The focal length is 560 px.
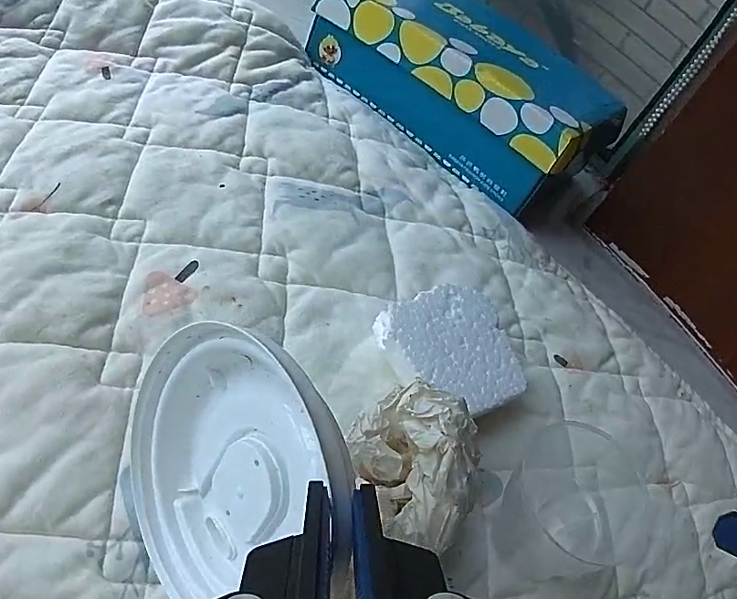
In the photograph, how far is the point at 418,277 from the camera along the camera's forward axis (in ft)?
1.029

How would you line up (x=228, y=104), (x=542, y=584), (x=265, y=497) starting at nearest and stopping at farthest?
(x=265, y=497), (x=542, y=584), (x=228, y=104)

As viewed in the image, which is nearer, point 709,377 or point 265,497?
point 265,497

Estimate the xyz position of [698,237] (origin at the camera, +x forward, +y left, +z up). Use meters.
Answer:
(0.384, -0.257, 0.054)

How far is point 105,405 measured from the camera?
0.203 m

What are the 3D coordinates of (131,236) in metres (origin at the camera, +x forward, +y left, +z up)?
(0.259, 0.116, 0.033)

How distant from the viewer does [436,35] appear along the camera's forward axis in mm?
363

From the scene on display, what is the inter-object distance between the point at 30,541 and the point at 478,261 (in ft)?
0.918

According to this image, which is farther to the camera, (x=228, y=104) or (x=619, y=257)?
(x=619, y=257)

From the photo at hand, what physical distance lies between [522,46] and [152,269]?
1.147ft

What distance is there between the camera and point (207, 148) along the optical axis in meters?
0.319

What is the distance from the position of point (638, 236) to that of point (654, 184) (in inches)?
1.83

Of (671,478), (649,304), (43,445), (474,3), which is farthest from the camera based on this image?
(474,3)

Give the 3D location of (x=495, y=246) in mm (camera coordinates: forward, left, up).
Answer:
(362, -83, 36)

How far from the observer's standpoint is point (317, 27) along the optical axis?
0.417 metres

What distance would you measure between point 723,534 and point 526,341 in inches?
6.22

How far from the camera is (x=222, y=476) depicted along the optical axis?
6.65 inches

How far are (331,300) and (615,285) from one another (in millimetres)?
246

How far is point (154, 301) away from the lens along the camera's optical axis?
241mm

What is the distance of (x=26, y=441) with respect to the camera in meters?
0.180

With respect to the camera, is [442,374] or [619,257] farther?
[619,257]

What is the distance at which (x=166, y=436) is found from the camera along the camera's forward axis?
182 mm

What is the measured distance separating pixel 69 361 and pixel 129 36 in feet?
0.879
